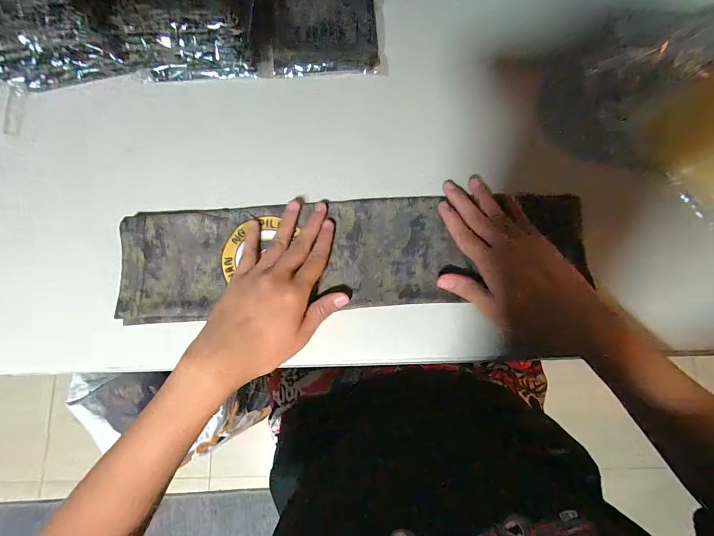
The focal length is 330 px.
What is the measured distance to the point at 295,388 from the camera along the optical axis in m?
0.49

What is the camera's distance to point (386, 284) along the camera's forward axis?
1.112 ft

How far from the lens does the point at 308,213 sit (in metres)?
0.35

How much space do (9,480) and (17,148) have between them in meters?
1.61

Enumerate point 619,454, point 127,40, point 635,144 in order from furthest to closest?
point 619,454
point 635,144
point 127,40

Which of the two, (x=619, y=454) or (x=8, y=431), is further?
(x=8, y=431)

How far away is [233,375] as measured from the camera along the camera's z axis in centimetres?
27.8

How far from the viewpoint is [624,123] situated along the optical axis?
1.247ft

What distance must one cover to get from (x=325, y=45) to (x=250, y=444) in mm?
1184

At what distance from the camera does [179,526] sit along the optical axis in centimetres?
93.7

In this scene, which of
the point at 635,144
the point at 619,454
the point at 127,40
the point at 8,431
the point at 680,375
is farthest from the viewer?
the point at 8,431

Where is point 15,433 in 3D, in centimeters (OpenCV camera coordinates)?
(-135.7, 65.5, 130.1)

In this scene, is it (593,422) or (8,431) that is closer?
(593,422)

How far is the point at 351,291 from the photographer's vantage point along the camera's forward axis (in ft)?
1.09

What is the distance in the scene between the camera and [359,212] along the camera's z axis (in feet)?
1.17

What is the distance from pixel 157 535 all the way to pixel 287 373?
0.85 m

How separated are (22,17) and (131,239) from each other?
8.55 inches

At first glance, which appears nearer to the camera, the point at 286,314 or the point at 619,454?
the point at 286,314

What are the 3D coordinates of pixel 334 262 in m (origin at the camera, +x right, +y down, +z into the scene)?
(-0.025, -0.006, 0.344)

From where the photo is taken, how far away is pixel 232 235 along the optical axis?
1.143 ft

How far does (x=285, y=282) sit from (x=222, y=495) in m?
1.02

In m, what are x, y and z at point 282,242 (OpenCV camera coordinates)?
(-0.077, -0.026, 0.335)
